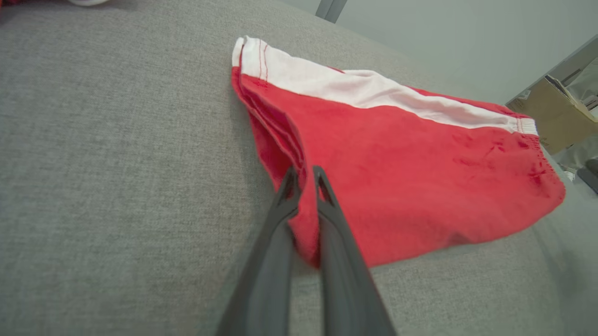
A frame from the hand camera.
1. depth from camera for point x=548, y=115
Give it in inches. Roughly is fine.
34 inches
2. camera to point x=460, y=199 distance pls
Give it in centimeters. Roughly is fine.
16 centimeters
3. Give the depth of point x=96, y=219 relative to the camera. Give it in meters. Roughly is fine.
0.09 meters
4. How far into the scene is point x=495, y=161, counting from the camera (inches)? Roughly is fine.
8 inches
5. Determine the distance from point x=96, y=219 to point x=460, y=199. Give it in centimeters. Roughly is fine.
21 centimeters
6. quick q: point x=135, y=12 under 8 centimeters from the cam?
no
